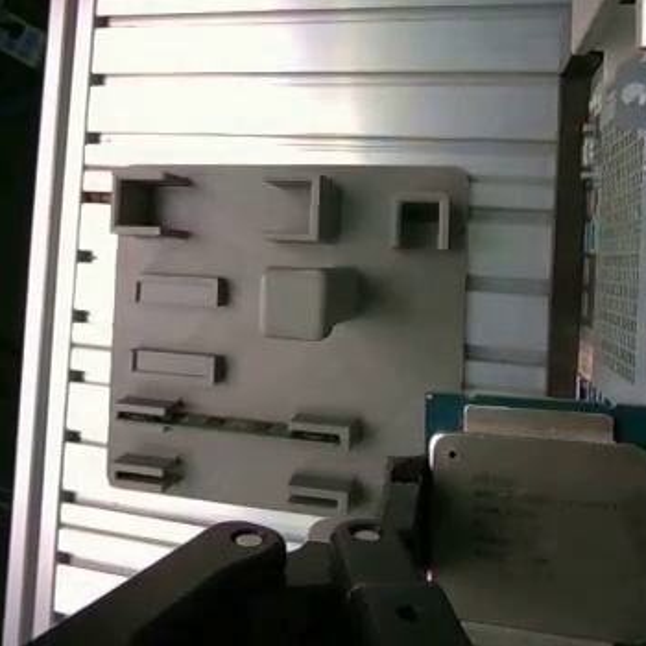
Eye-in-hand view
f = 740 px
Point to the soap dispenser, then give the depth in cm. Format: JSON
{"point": null, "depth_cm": null}
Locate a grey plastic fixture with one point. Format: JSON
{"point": [281, 316]}
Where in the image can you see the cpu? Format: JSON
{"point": [530, 490]}
